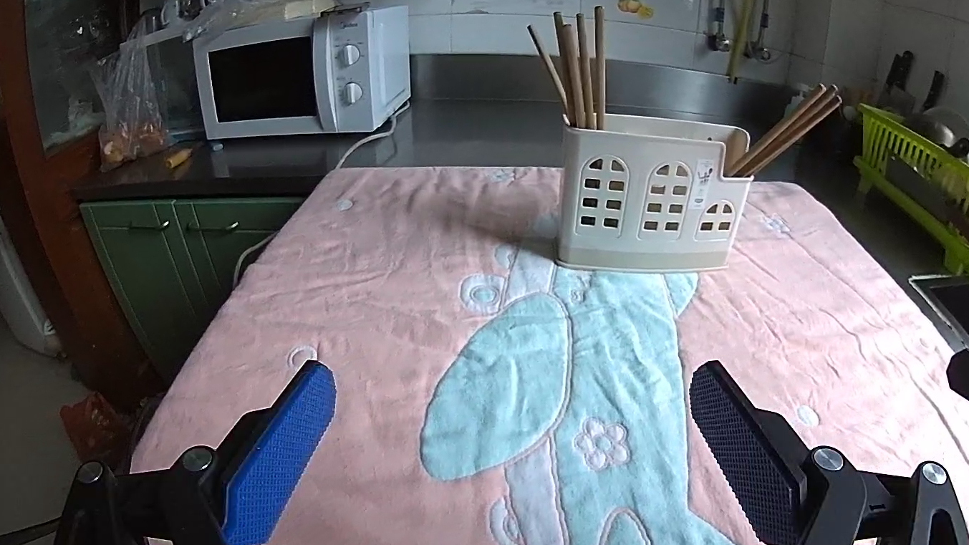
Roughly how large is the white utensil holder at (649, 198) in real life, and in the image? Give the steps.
True size ≈ 15.6 cm
Edge pixels: (651, 270), (659, 118)
Size in the image = √((659 - 651)² + (270 - 118)²) = 152 px
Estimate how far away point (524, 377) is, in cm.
31.9
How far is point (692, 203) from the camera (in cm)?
40.2
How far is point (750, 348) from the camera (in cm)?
34.3
